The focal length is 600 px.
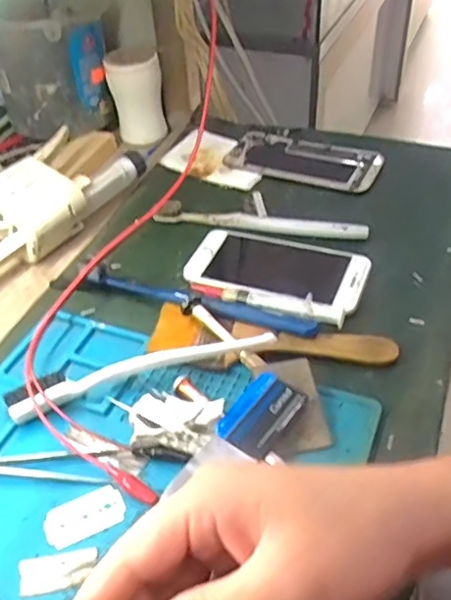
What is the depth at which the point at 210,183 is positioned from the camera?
0.577m

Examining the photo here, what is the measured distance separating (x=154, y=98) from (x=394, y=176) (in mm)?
257

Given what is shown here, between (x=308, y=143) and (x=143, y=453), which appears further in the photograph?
(x=308, y=143)

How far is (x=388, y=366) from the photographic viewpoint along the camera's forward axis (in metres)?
0.396

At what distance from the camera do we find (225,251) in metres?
0.487

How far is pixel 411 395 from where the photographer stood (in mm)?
369

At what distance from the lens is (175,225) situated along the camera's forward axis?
53.1 centimetres

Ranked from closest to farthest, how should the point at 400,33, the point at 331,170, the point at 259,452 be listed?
the point at 259,452 < the point at 331,170 < the point at 400,33

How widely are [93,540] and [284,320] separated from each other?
0.618 feet

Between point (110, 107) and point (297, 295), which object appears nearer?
point (297, 295)

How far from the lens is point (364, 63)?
89.72 inches

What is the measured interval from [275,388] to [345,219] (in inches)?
8.15

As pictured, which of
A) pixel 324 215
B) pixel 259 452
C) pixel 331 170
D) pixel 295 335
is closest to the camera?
pixel 259 452

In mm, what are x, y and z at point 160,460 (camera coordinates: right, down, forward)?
(-38, 94, 347)

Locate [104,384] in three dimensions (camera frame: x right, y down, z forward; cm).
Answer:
(-7.9, 5.5, 38.9)

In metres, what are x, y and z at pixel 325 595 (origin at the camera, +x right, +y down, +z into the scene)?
(0.034, 0.100, 0.198)

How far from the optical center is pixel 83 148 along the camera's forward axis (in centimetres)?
63.0

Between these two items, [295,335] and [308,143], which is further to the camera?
[308,143]

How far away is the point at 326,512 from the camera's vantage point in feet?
0.699

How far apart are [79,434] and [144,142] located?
38.7 cm

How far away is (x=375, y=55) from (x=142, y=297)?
2128mm

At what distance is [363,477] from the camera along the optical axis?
23.1 cm

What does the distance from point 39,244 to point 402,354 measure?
0.288m
